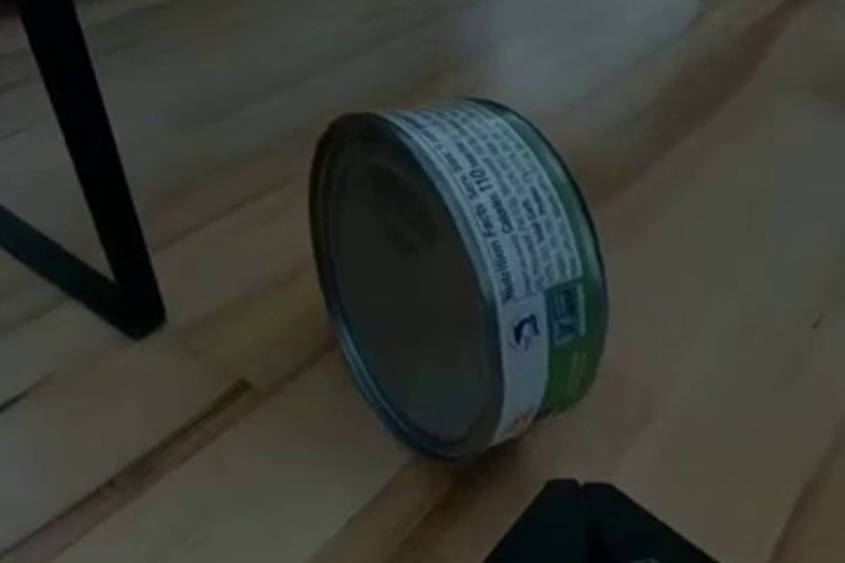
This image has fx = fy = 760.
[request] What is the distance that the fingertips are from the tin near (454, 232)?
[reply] ~6.9 centimeters.
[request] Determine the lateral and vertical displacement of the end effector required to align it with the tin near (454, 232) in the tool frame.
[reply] 2.3 centimeters left; 3.3 centimeters up.
